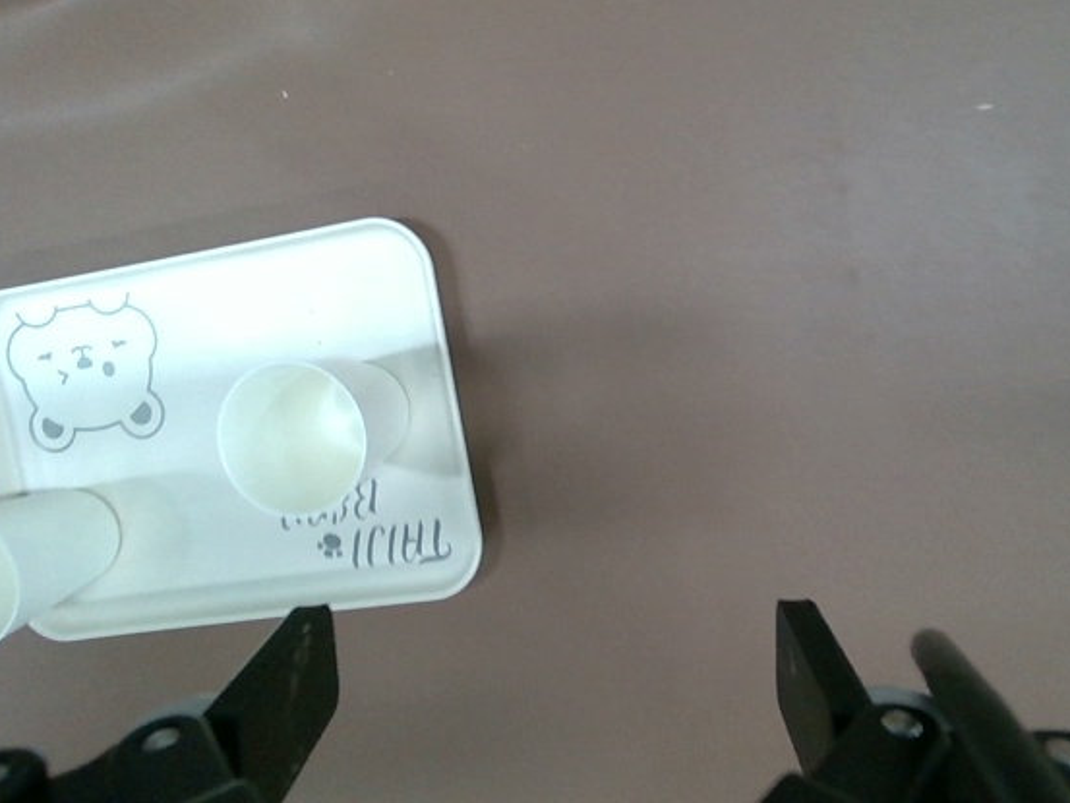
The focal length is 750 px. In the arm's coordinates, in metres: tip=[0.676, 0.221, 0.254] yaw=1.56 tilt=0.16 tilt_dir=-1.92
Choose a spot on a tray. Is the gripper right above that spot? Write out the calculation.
Tray: pixel (415, 310)
Where the gripper would land: (651, 420)
Gap right in the picture ~ -0.135 m
Gap up in the picture ~ 0.063 m
Picture right, in the arm's axes = (cos(yaw), sin(yaw)) = (cos(1.56), sin(1.56)) = (0.011, 1.000)
Picture up, in the arm's axes = (-sin(yaw), cos(yaw)) = (-1.000, 0.011)
Move = gap right * picture right + gap up * picture up = -0.135 * (0.011, 1.000) + 0.063 * (-1.000, 0.011) = (-0.064, -0.134) m
New position = tip + move = (0.676, 0.221) + (-0.064, -0.134) = (0.612, 0.087) m
Distance to move = sqrt((-0.064)**2 + (-0.134)**2) = 0.148 m
Lined up (within 0.02 m)? 0.148 >= 0.02, so no
